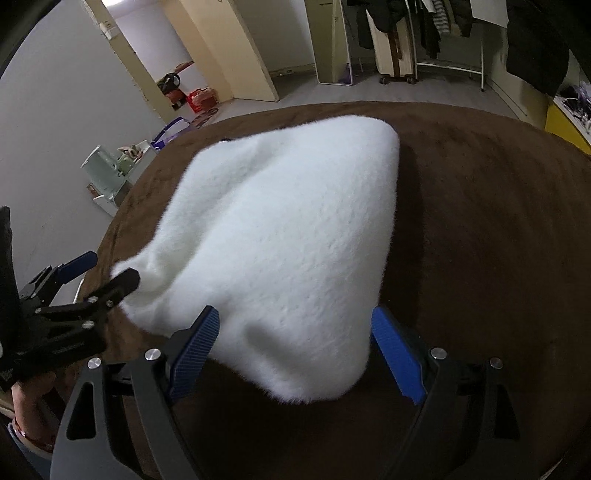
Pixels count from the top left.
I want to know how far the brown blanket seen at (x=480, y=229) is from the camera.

0.188 meters.

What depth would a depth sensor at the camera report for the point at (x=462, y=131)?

0.256 meters.

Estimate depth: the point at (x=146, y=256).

0.192 meters.

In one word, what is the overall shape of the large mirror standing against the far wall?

Rectangular

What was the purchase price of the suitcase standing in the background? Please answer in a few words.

Cannot be determined from the photo.

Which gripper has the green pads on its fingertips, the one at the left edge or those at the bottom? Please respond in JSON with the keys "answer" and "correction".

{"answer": null, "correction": "None of the grippers has green pads; the visible fingertip pads are blue."}

